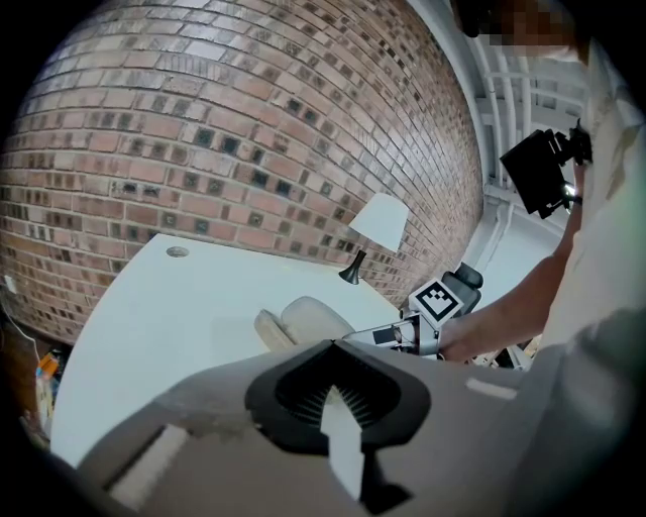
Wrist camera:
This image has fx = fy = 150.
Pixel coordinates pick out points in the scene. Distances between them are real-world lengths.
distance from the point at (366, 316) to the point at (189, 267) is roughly 48.4 cm
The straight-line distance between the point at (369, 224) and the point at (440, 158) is 83.1 cm.
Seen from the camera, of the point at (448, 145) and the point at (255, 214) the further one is the point at (448, 145).
